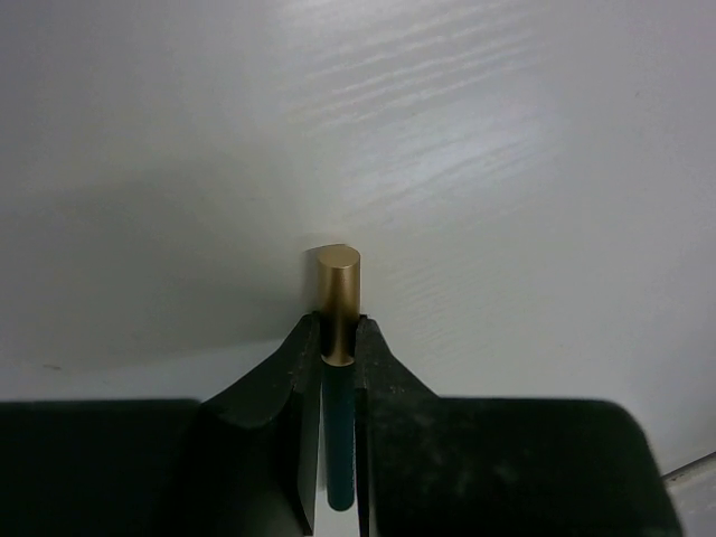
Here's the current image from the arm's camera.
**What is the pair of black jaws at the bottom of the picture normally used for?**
They are used for grasping and holding objects.

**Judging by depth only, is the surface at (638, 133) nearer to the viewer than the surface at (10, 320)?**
no

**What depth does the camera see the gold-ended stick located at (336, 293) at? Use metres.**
0.134 metres

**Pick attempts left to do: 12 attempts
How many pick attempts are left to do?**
There are 12 attempts left to do.

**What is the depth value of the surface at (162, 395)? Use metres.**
0.148 metres

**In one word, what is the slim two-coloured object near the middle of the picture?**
Stick

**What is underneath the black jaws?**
A plain pale surface is underneath the black jaws.

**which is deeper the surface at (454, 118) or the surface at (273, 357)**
the surface at (454, 118)

